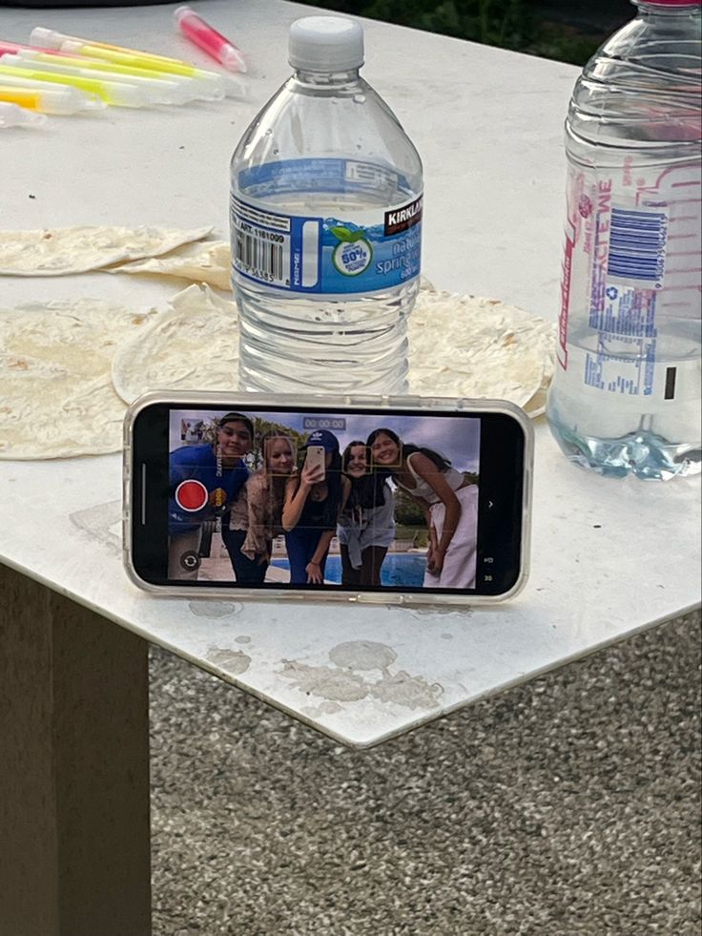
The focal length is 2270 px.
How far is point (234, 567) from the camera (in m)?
0.829
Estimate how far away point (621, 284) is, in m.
0.873
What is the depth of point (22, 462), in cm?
92.3
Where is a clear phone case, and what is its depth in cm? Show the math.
Pixel: (340, 408)
Opposite edges: (125, 486), (528, 494)
Apparent size = √((528 - 125)² + (494 - 486)²) = 403 px
True size ≈ 14.6 cm
Distance = focal length × true size / apparent size = 2270 × 14.6 / 403 = 82.2 cm
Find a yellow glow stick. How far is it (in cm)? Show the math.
Pixel: (134, 58)
Opposite edges: (31, 33), (243, 85)
Apparent size = √((243 - 31)² + (85 - 33)²) = 218 px
True size ≈ 14.1 cm
Distance = focal length × true size / apparent size = 2270 × 14.1 / 218 = 146.8 cm
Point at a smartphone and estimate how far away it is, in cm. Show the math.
Pixel: (341, 528)
Opposite edges: (124, 490), (527, 505)
Apparent size = √((527 - 124)² + (505 - 490)²) = 403 px
True size ≈ 14.7 cm
Distance = focal length × true size / apparent size = 2270 × 14.7 / 403 = 82.8 cm
